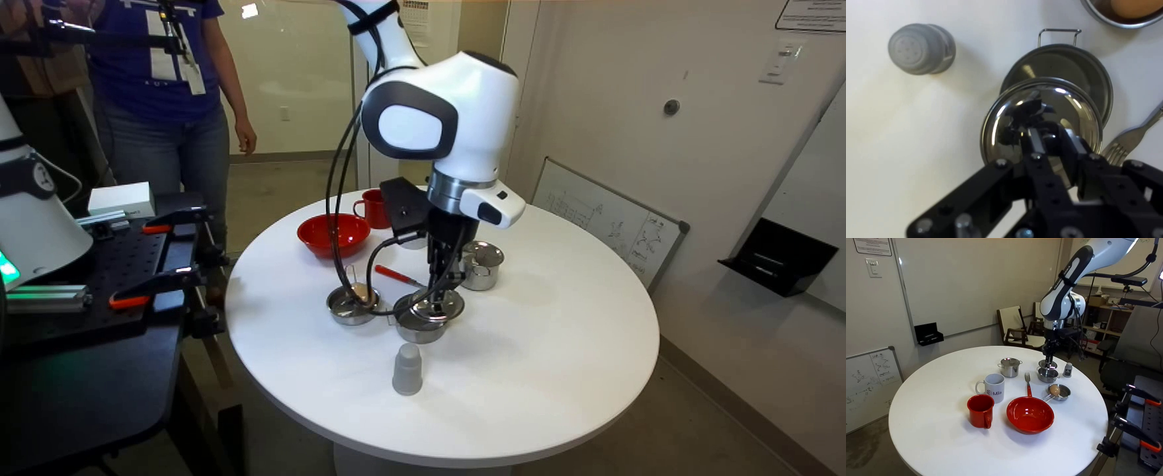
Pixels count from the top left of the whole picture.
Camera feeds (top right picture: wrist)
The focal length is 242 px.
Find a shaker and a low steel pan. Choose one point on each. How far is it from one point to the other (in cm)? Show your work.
Shaker: at (922, 49), depth ≈ 16.4 cm
Low steel pan: at (1072, 62), depth ≈ 22.1 cm
Difference across the image ≈ 11.8 cm
Depth difference = 22.1 - 16.4 = 5.7 cm
Straight-line distance = √(difference across the image² + depth difference²) = √(11.8² + 5.7²) = 13.1 cm
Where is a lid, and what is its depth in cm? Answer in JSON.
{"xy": [1050, 99], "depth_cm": 18.5}
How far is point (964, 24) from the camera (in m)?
0.225
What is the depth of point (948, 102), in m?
0.244
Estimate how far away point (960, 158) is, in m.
0.260
